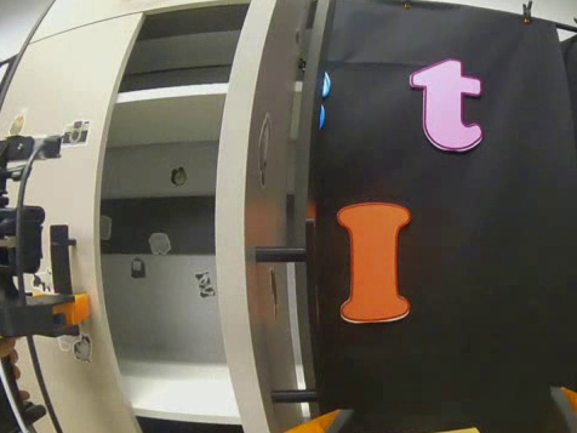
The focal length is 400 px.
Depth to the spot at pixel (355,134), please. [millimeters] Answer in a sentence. Measured from the camera, the spot at pixel (355,134) is 865 mm away.
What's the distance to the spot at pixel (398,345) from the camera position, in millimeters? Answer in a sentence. The camera sees the spot at pixel (398,345) at a depth of 826 mm.
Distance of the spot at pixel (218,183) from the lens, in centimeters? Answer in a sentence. The distance from the camera to the spot at pixel (218,183) is 19.9 cm.
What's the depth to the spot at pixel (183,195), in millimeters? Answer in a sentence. The spot at pixel (183,195) lies at roughly 758 mm from the camera.
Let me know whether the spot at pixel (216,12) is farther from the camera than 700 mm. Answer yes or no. no
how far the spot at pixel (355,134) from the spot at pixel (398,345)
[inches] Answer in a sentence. The 3D distance between the spot at pixel (355,134) and the spot at pixel (398,345) comes to 22.2 in.
